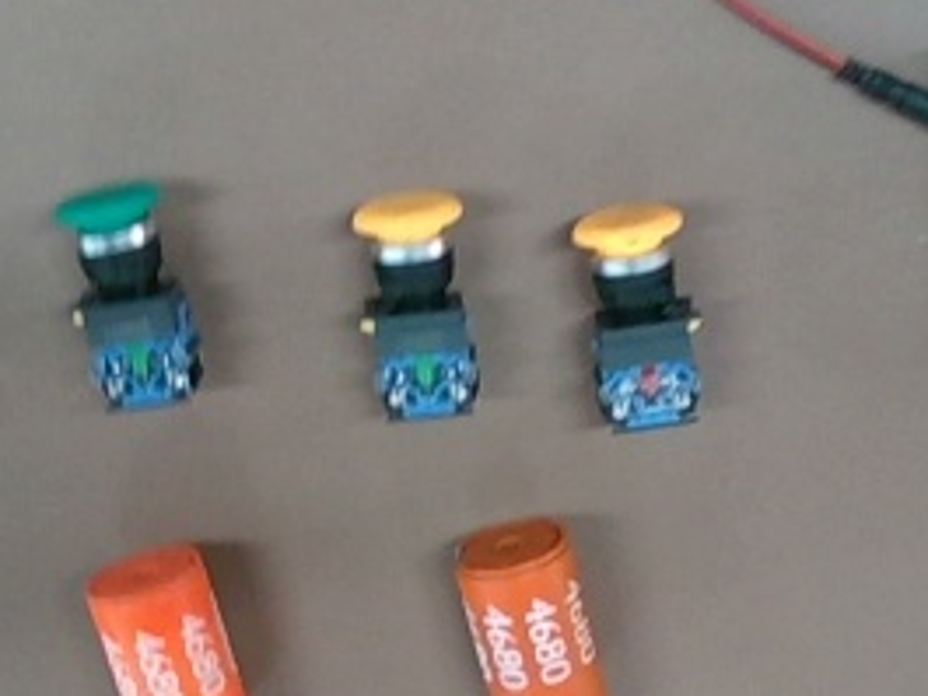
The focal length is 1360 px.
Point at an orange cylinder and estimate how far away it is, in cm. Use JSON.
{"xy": [152, 606], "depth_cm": 50.5}
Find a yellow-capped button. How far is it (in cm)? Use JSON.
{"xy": [393, 222], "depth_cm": 47.0}
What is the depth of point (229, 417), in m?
0.527
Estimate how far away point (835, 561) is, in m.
0.543
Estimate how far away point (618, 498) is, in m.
0.536
